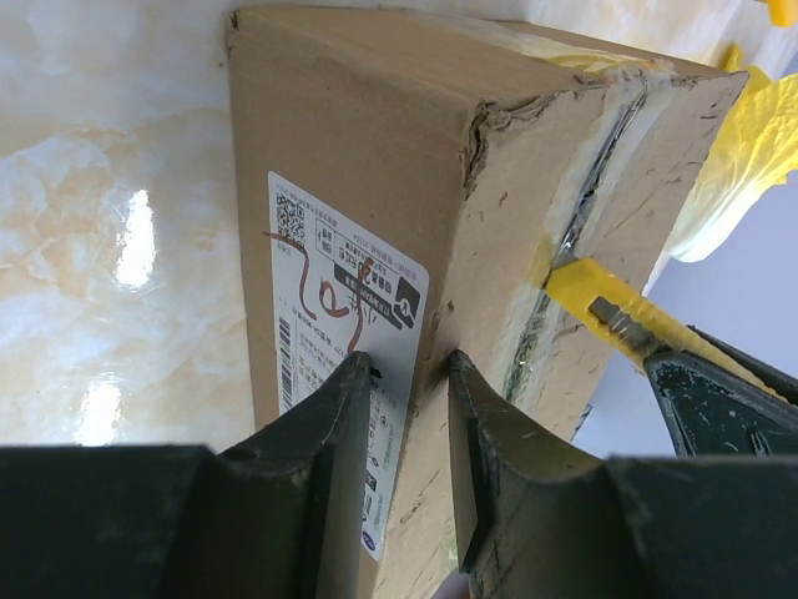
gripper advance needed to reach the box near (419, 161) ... 7 mm
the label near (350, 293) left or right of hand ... left
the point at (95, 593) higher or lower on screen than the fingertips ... lower
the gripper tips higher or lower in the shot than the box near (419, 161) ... lower
